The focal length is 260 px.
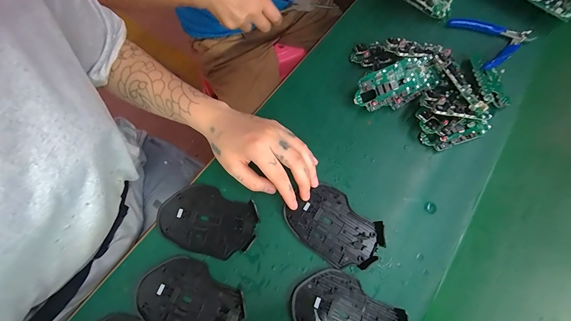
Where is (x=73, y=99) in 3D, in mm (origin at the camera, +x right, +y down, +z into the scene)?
(-179, -51, 219)

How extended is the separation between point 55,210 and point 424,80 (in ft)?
1.443

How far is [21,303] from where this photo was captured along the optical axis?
256mm

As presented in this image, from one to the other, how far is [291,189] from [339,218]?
6.8 centimetres

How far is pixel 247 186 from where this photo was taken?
0.301m

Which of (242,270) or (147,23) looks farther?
(147,23)

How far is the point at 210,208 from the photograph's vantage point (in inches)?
12.28

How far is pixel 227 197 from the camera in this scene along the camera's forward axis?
1.050 feet

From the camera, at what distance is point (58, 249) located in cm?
26.9

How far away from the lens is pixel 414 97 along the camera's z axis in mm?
362

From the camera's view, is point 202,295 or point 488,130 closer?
point 202,295

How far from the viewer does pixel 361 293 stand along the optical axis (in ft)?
0.912

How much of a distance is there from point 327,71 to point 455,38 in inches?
8.70

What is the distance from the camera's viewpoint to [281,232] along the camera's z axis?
304 millimetres

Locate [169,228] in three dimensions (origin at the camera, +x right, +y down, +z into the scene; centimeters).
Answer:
(-13.4, 7.9, 30.0)

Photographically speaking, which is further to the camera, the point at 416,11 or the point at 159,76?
the point at 416,11

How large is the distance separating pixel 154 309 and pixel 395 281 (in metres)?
0.259

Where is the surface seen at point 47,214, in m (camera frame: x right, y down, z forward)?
(-0.202, 0.046, 0.220)

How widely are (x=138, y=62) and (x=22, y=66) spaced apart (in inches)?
7.12

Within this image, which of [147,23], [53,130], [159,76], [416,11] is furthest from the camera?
[147,23]

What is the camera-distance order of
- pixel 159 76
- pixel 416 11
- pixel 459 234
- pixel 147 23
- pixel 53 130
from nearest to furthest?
pixel 53 130
pixel 459 234
pixel 159 76
pixel 416 11
pixel 147 23

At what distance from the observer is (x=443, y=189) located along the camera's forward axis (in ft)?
1.062

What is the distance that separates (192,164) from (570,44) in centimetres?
66.0
